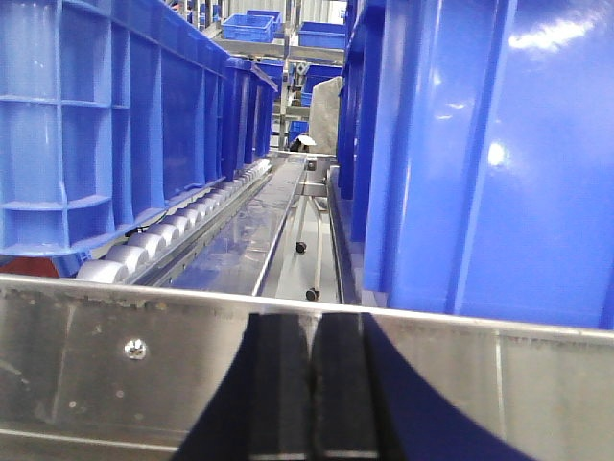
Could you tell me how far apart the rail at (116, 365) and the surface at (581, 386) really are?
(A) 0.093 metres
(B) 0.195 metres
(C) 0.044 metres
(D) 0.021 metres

B

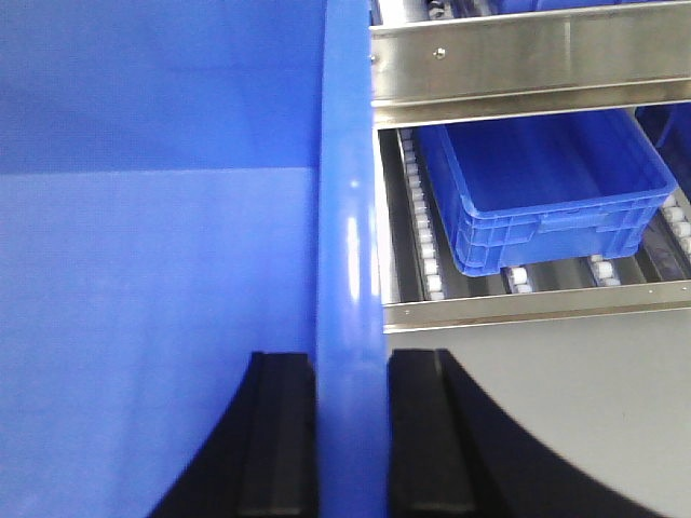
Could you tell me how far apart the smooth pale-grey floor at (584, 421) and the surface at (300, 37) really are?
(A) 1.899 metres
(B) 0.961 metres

B

